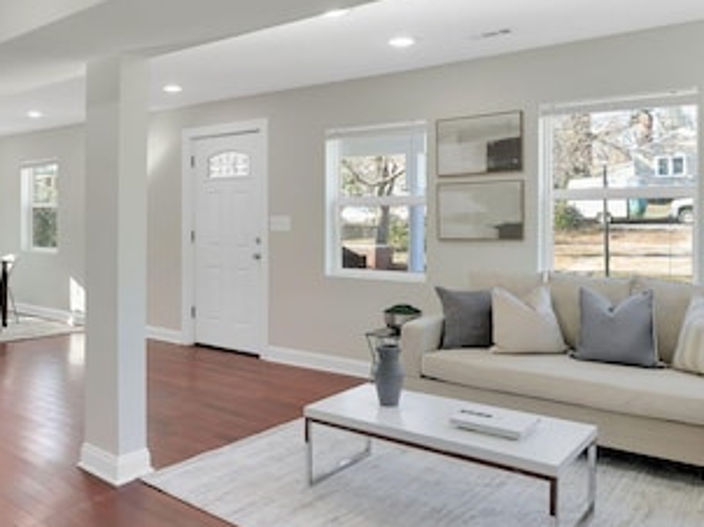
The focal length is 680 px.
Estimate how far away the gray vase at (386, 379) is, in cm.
314.1
